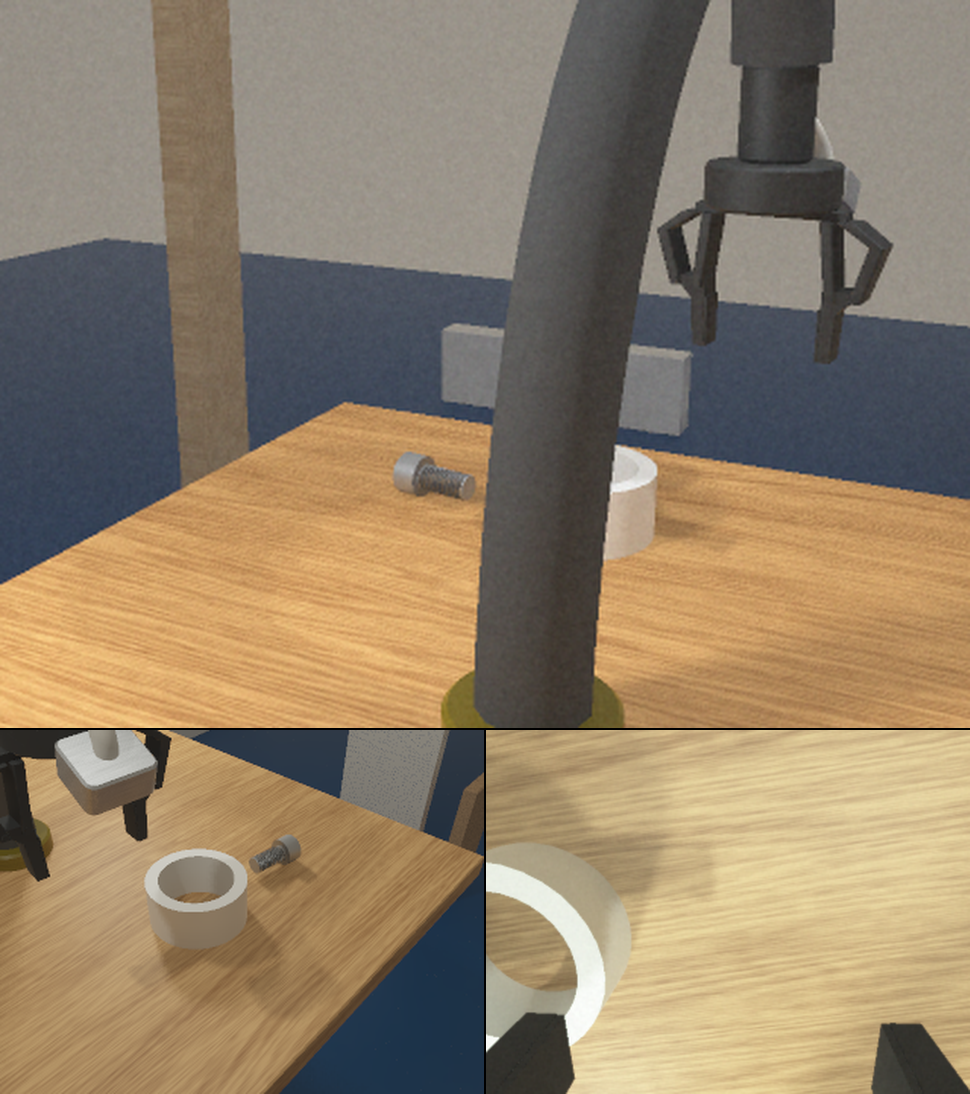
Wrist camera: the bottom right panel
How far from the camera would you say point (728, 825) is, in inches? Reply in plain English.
From where the picture was taken, point (728, 825) is about 8.8 inches away.
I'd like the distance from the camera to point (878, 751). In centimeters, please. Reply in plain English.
The distance between the lens and point (878, 751) is 20.9 centimeters.
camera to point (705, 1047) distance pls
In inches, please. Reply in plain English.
The distance between the lens and point (705, 1047) is 10.6 inches.
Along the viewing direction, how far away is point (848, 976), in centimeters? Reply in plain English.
The range from the camera to point (848, 976) is 24.8 centimeters.
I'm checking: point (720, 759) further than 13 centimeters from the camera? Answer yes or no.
Yes.
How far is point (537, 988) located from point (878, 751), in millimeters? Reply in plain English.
Point (537, 988) and point (878, 751) are 230 millimeters apart.
